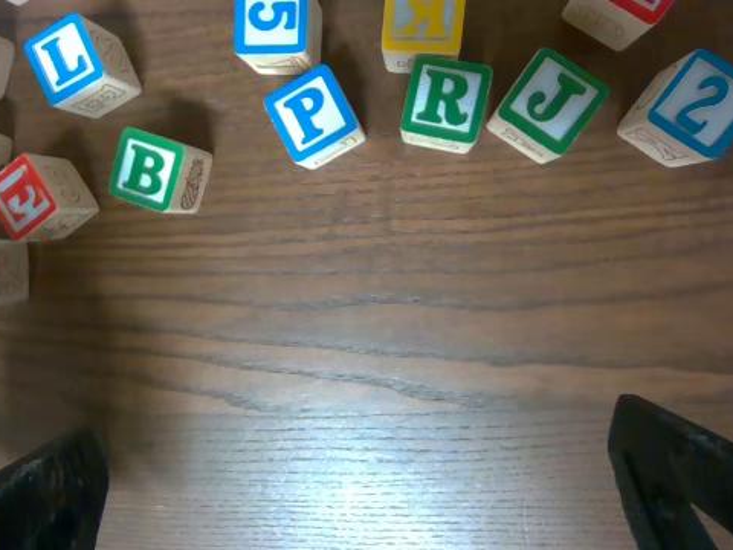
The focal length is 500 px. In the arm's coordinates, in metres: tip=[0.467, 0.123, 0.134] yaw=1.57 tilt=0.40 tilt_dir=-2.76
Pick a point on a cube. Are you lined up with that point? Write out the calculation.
Cube: pixel (552, 104)
Where the gripper would land: (389, 330)
Gap right in the image ≈ 0.061 m
Gap up in the image ≈ 0.092 m
Image right, in the arm's axes = (cos(yaw), sin(yaw)) = (cos(1.57), sin(1.57)) = (0.001, 1.000)
Image up, in the arm's axes = (-sin(yaw), cos(yaw)) = (-1.000, 0.001)
Move = gap right × image right + gap up × image up = 0.061 × (0.001, 1.000) + 0.092 × (-1.000, 0.001) = (-0.092, 0.061) m
Goal = tip + move = (0.467, 0.123) + (-0.092, 0.061) = (0.375, 0.184) m
Length of the move = √((-0.092)² + 0.061²) = 0.110 m
Lined up (within 0.02 m)? 0.110 ≥ 0.02, so no
